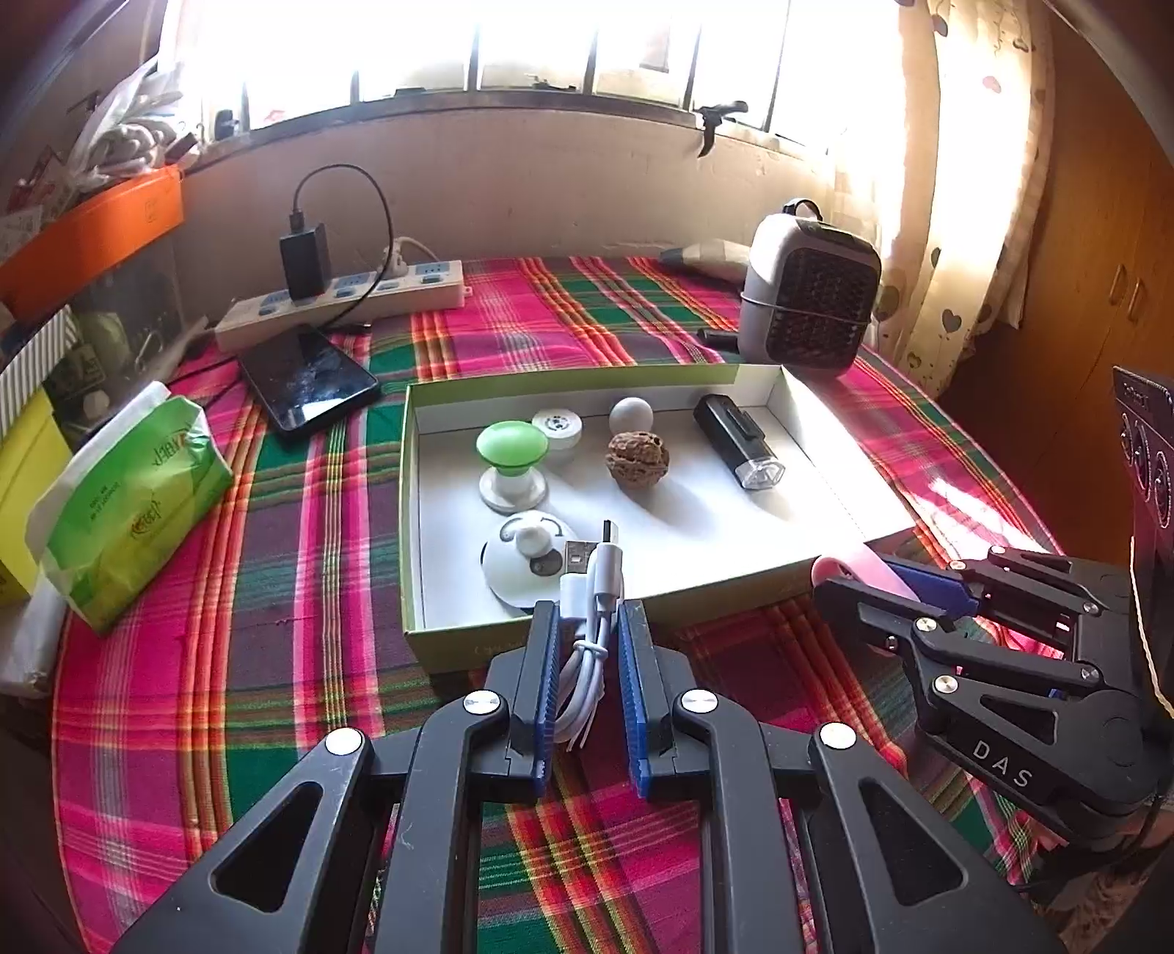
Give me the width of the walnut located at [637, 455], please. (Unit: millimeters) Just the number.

31

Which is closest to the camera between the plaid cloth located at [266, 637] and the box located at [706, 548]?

plaid cloth

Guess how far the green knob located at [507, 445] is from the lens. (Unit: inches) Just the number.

7.9

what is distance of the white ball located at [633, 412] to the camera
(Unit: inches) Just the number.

9.6

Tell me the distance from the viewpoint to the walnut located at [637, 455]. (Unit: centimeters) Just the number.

21.7

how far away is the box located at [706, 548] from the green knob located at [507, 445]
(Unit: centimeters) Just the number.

10.6

